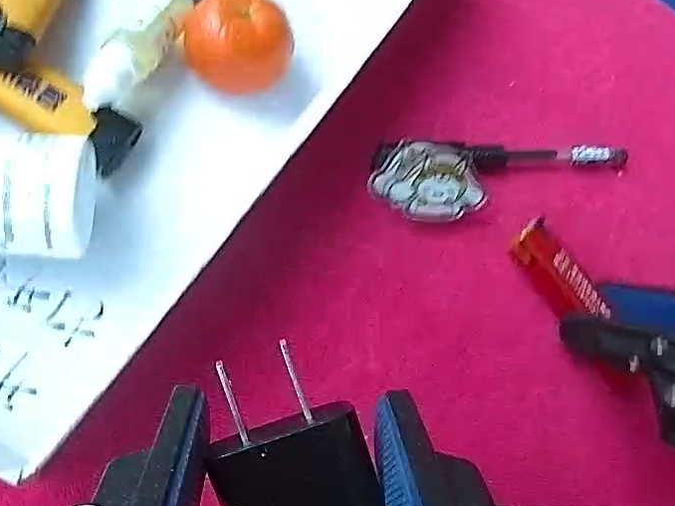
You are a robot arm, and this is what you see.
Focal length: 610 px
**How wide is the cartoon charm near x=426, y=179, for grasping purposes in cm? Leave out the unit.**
3.0

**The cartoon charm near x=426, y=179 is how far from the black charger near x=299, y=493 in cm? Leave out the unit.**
14.2

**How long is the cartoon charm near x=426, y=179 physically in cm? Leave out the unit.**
4.3

